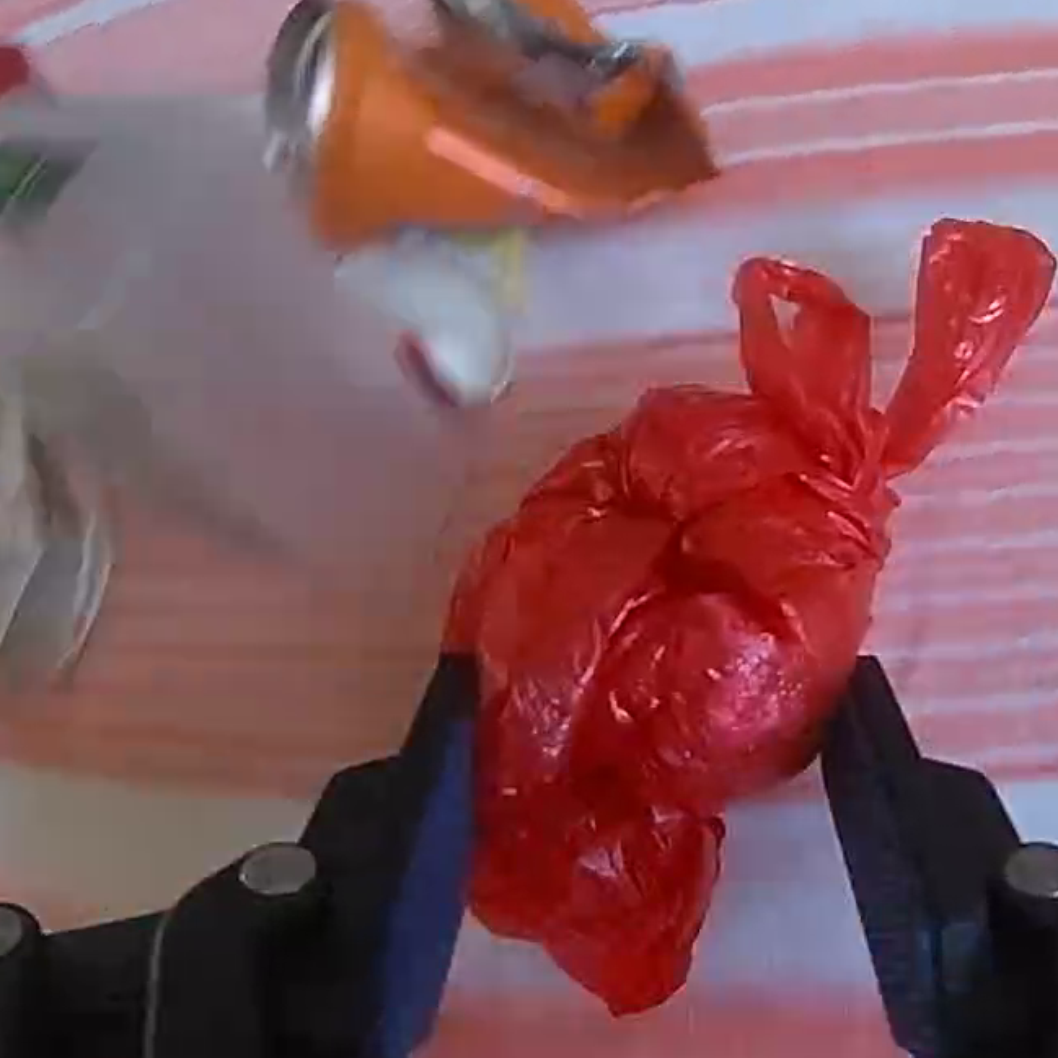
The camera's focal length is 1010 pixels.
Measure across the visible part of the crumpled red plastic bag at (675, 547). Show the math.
Actual span: about 4.2 cm
Opposite edges: (541, 478), (861, 644)
Span in pixels = sqrt((861 - 541)^2 + (644 - 478)^2) = 360 px
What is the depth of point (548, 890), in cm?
10.1
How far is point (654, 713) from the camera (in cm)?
10.0
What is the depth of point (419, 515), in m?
0.169
